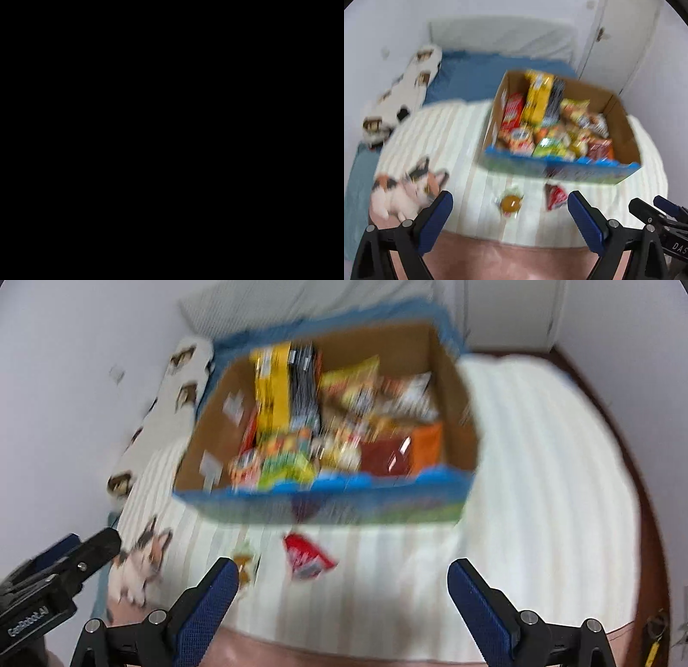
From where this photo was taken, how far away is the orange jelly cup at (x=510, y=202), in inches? 9.7 inches
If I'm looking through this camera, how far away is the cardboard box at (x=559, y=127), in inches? 12.5 inches
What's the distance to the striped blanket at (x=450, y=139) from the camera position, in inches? 11.7 inches
